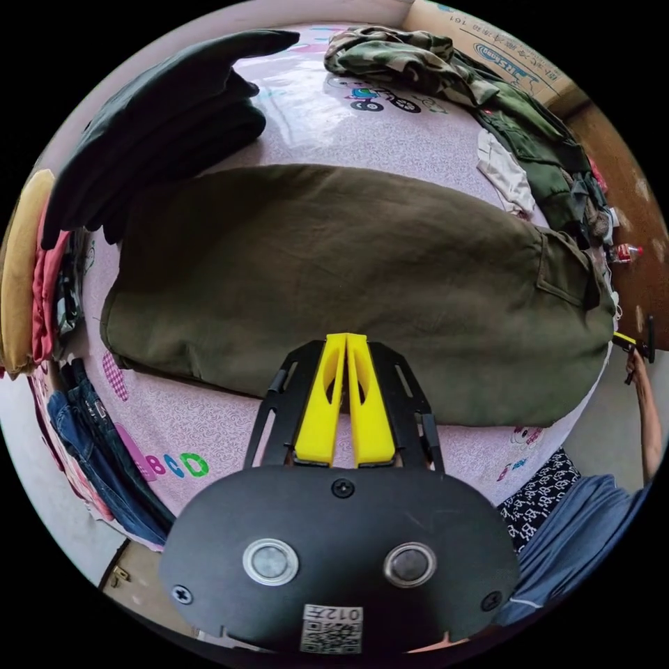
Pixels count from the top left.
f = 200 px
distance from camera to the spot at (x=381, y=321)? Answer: 196 millimeters.
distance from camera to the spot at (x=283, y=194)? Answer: 165 millimeters.
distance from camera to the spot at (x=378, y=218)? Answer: 174 millimeters.
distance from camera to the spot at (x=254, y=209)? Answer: 169 millimeters.
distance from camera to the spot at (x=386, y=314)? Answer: 194 millimeters.
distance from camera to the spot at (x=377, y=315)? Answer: 194 millimeters.
